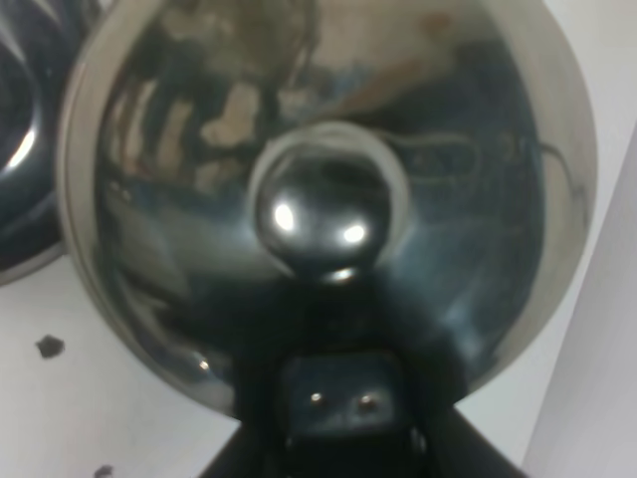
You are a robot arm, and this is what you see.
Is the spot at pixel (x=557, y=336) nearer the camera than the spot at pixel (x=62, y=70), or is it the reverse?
The spot at pixel (x=62, y=70), it seems.
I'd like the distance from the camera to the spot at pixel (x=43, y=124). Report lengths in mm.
It's roughly 150 mm from the lens.
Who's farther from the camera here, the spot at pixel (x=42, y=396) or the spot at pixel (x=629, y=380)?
The spot at pixel (x=629, y=380) is more distant.
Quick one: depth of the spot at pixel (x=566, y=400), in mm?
It's about 517 mm away.
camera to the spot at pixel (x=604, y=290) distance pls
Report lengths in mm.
Depth: 483 mm.
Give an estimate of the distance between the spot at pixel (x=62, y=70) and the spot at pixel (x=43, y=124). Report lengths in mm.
Straight line: 14 mm.
